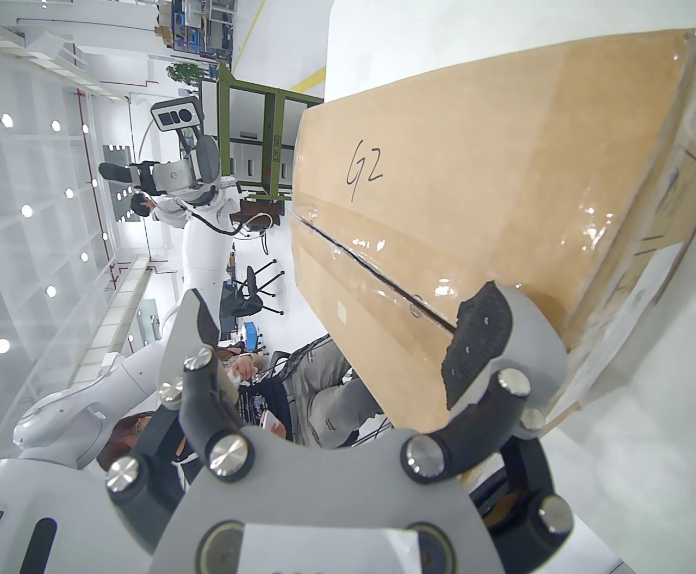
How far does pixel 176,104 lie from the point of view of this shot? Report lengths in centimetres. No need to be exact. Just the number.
36
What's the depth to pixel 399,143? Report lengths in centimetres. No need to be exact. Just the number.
15
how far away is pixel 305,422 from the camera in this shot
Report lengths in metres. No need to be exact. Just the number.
0.99
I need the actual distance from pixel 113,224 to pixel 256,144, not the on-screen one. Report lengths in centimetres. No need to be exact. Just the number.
604
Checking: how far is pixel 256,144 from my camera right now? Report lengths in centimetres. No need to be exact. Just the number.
176
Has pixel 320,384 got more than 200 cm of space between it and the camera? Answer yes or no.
no
